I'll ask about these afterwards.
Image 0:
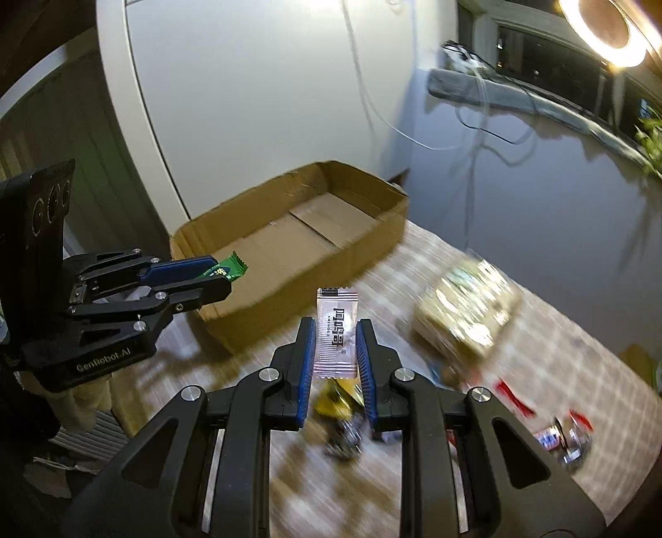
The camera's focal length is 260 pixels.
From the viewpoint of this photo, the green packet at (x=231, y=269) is 16.9 centimeters away.
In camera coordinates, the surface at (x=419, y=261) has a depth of 29.6 centimeters.
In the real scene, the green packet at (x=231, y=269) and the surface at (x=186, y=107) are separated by 26.1 centimeters, point to point.
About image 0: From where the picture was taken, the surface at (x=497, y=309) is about 19.3 centimeters away.
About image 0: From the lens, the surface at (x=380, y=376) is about 7.9 centimeters away.
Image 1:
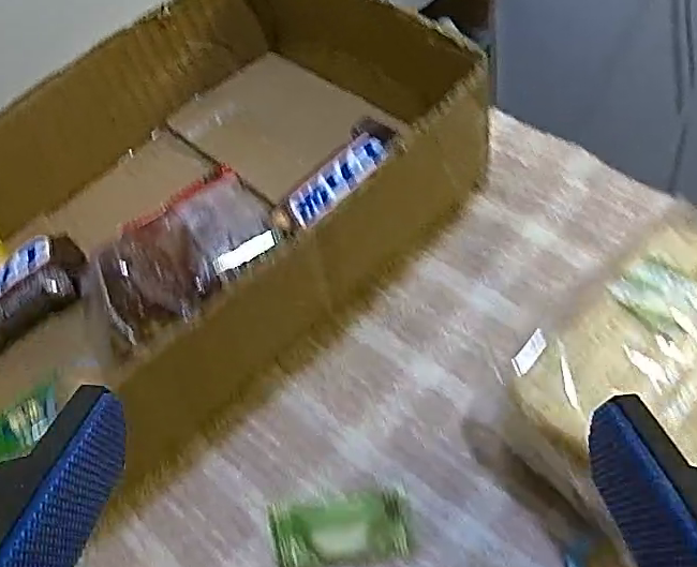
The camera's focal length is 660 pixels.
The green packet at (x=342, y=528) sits 21.0 centimeters from the camera.
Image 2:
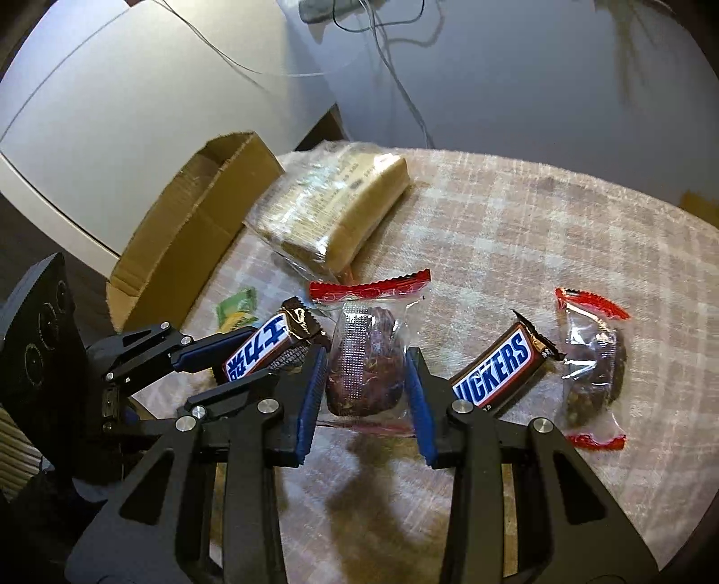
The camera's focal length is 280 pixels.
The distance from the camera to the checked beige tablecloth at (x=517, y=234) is 16.1 centimeters.
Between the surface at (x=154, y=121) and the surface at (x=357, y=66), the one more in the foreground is the surface at (x=154, y=121).
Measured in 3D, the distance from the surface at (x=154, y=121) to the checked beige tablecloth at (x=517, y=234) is 53.0 centimeters.
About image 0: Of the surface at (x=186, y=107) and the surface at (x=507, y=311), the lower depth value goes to the surface at (x=507, y=311).
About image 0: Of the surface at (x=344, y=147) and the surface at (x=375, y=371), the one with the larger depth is the surface at (x=344, y=147).
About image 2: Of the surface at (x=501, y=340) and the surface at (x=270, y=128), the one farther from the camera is the surface at (x=270, y=128).
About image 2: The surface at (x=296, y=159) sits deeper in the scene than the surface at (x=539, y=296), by 16.7 centimeters.
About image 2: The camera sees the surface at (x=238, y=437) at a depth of 6.1 centimeters.
